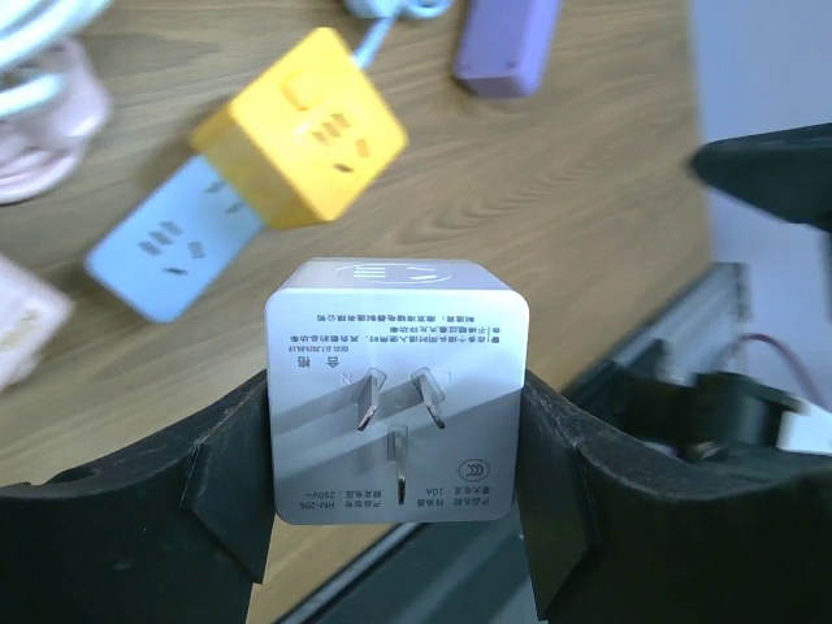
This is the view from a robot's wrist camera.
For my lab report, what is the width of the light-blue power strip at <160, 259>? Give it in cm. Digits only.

4.4

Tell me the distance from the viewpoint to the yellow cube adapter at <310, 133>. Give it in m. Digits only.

0.202

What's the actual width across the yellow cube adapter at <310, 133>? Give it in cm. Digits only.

7.8

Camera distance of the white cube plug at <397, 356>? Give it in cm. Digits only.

11.3

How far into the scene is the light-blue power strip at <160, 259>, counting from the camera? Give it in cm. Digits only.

22.4

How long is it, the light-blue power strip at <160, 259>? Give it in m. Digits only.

0.070

